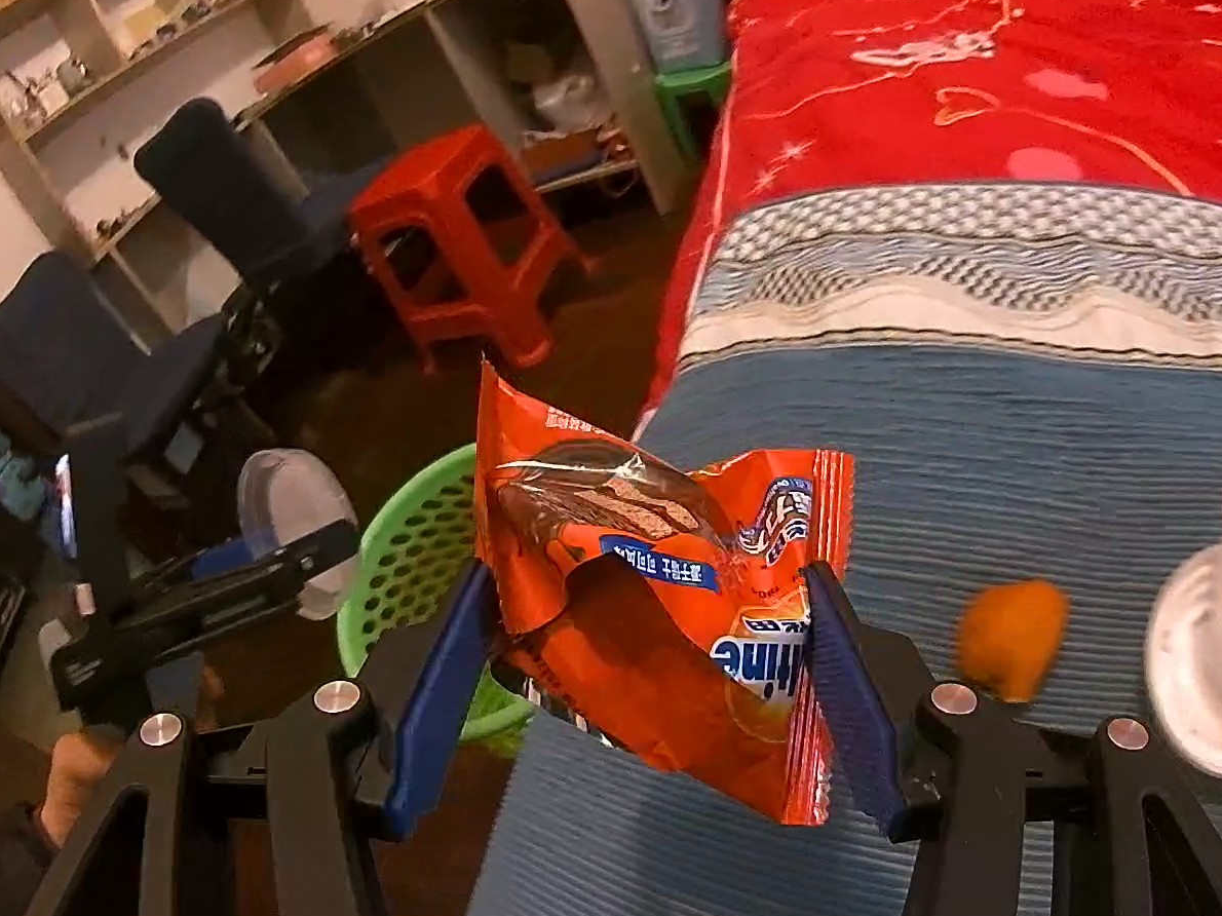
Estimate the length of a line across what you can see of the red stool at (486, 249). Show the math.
Actual size: about 41.8 cm
Endpoints: (391, 303), (552, 213)
Size in pixels = sqrt((552 - 391)^2 + (303 - 213)^2) = 184 px
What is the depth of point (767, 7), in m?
0.957
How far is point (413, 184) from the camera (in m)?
1.128
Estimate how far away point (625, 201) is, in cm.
165.5
